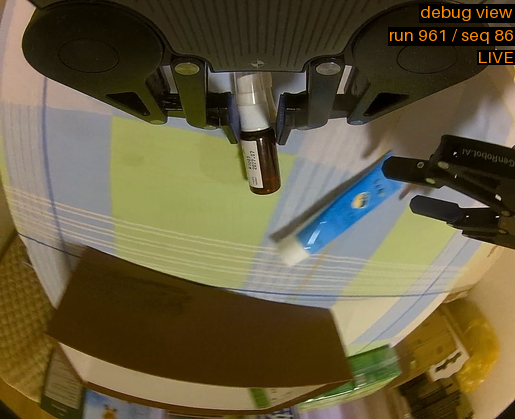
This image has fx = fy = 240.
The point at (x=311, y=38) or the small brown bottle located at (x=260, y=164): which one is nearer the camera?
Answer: point at (x=311, y=38)
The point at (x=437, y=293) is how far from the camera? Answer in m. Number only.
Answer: 0.381
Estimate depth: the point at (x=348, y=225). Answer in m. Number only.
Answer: 0.222
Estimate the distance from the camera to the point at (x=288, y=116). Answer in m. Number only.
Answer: 0.096
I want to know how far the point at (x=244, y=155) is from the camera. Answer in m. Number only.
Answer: 0.147
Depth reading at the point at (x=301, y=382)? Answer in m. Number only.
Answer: 0.199
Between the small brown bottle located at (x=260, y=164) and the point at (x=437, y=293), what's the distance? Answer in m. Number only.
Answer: 0.507
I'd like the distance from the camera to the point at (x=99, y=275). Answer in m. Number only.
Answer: 0.199
